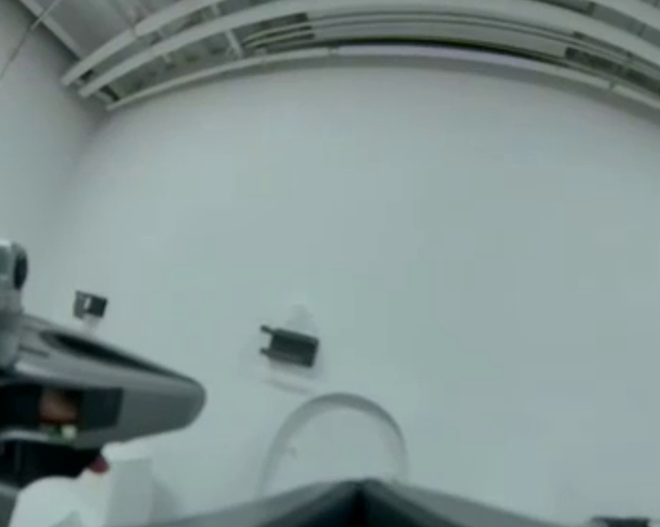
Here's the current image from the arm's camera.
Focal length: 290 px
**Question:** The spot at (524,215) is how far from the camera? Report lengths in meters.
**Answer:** roughly 0.893 meters

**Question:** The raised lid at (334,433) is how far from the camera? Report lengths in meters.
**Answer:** roughly 0.602 meters

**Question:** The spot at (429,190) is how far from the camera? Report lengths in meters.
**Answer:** roughly 1.016 meters

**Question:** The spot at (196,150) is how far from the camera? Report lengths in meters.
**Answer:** roughly 1.469 meters

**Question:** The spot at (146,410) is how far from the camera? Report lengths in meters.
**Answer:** roughly 0.105 meters

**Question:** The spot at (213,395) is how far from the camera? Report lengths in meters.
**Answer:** roughly 0.921 meters

